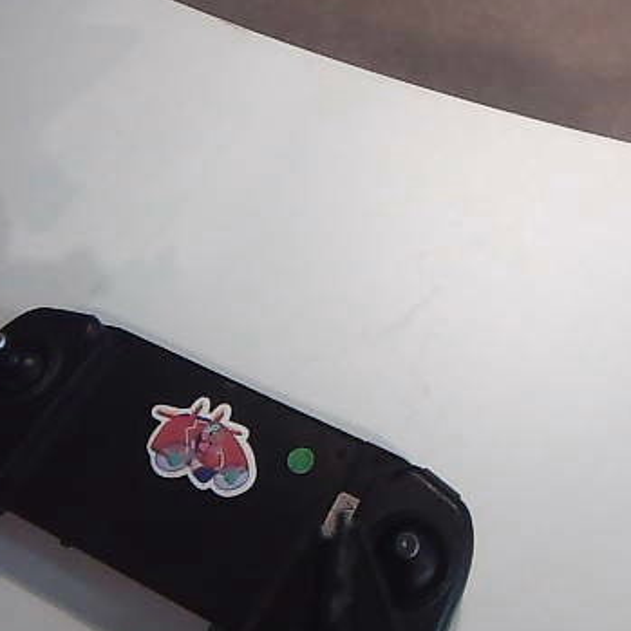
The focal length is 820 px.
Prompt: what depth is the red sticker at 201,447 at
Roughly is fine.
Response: About 0.31 m

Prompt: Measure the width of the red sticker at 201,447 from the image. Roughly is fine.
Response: About 0.04 m

